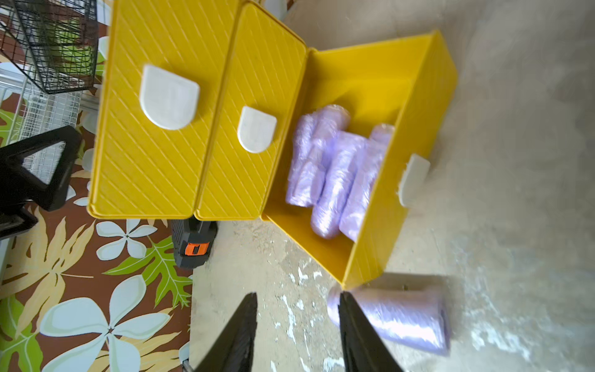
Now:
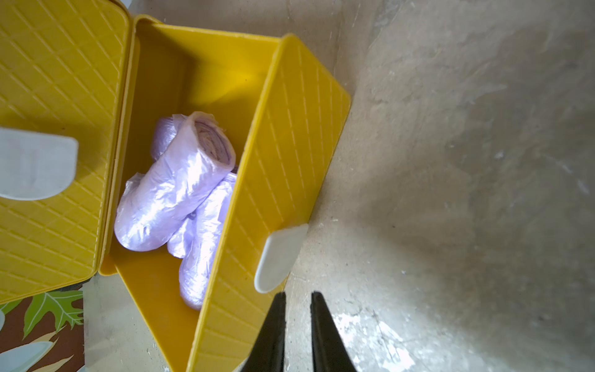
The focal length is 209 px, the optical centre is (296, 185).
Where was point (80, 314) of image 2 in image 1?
[188, 298]
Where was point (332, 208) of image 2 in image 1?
[445, 156]
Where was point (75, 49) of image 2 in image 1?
[282, 68]
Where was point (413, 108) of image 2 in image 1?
[515, 71]
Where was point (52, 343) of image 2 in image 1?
[169, 317]
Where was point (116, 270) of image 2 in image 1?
[268, 218]
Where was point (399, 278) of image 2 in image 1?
[515, 194]
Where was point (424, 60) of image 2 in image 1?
[521, 38]
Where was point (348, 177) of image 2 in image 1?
[458, 131]
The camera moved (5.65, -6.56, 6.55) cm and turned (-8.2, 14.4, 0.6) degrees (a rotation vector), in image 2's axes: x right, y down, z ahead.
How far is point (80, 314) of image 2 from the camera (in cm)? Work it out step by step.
In image 1: (188, 298)
Lens distortion: small, but non-square pixels can throw off triangulation
Depth ≈ 56.2 cm
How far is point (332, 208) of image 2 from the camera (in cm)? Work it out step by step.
In image 1: (445, 156)
Lens distortion: small
With the camera's turn undone = (445, 156) rotated by (8.2, -14.4, -0.6) degrees = (379, 129)
Shift in y = 129 − 208 = -79 px
Pixels from centre = 129 − 185 = -56 px
Depth = (focal length × move down − pixels from centre × move ahead) ÷ shift = (209 × (-6.56) − (-56) × 6.55) ÷ (-79) = (-1371.04 − (-366.8)) ÷ (-79) = -1004.24 ÷ (-79) = 12.7 cm
